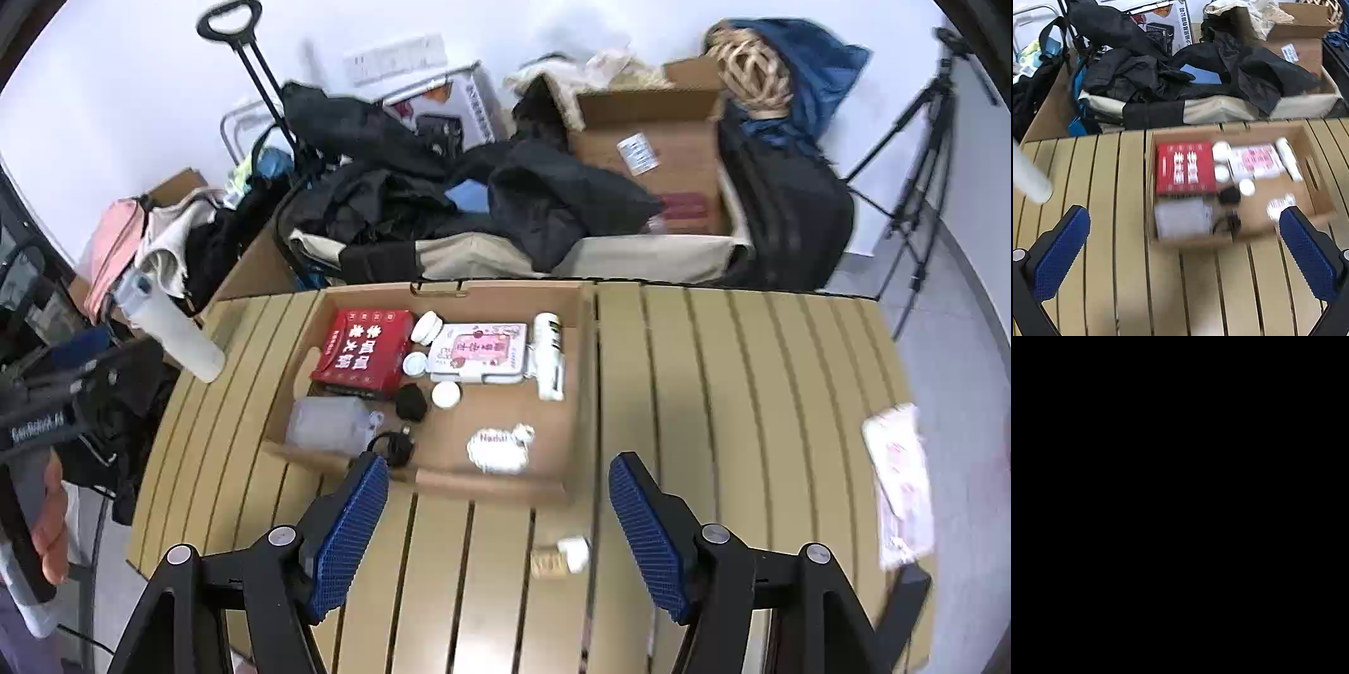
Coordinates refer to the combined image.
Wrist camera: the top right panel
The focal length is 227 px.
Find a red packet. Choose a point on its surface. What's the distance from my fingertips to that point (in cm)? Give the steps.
Where the fingertips would meet: pixel (1183, 201), depth ≈ 13.1 cm
Red packet: pixel (1185, 164), depth ≈ 41.5 cm
Forward = object depth - fingertip depth = 41.5 - 13.1 = 28.4 cm
Right of the fingertips ≈ 0.5 cm
Down from the fingertips ≈ 0.5 cm
Total distance = sqrt(forward^2 + right^2 + down^2) = sqrt(28.4^2 + 0.5^2 + 0.5^2) = 28.4 cm
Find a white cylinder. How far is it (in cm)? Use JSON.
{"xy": [1017, 169], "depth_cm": 32.0}
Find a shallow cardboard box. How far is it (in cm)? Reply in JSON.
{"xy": [1317, 173], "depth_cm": 36.9}
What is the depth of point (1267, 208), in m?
0.388
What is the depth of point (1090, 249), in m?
0.352
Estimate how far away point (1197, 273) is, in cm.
32.7
